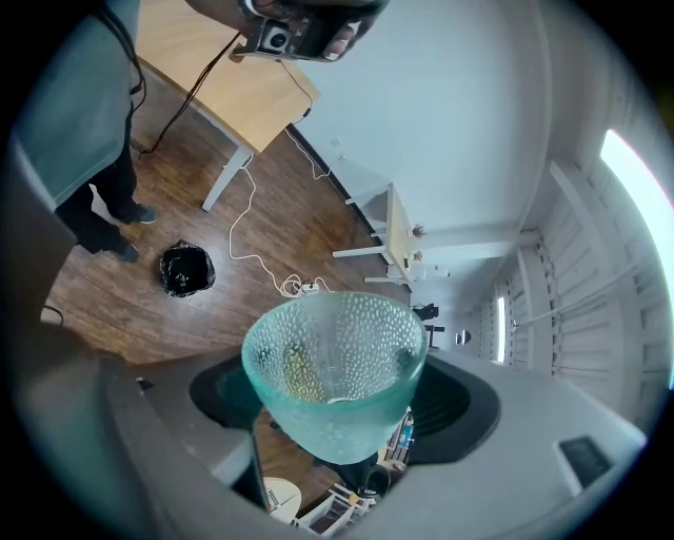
> Distance of the spot at [457, 184] from the lens? A rough figure will do. Spell it out.
One hundred fifty-one centimetres
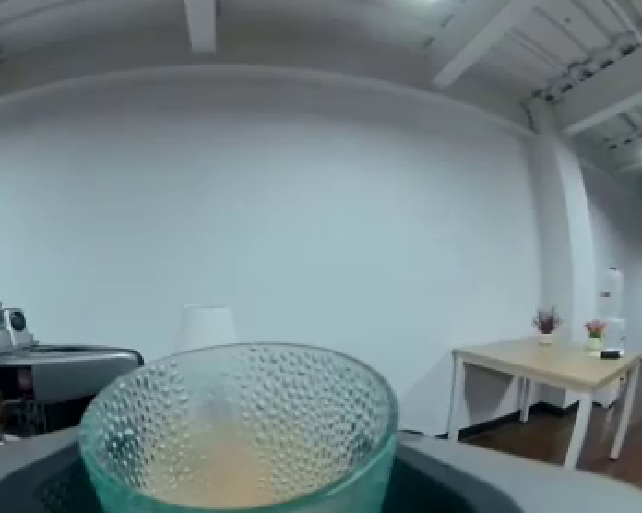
> Distance of the spot at [303, 165] from the lens? A rough figure will do. Spell it out.
One hundred sixty-nine centimetres
